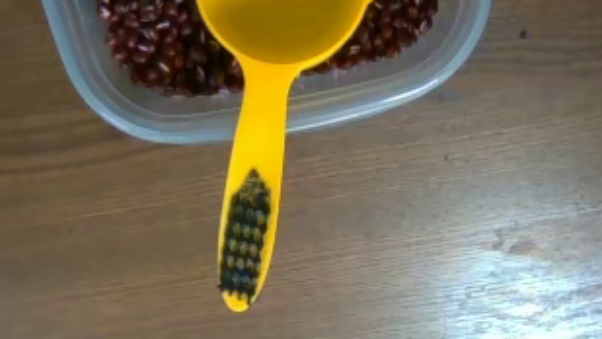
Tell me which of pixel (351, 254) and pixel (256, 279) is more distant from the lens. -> pixel (351, 254)
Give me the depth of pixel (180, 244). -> approx. 33.3 centimeters
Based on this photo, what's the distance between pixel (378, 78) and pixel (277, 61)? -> approx. 4.5 centimeters
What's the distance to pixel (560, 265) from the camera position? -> approx. 34.5 centimeters
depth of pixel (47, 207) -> approx. 32.5 centimeters
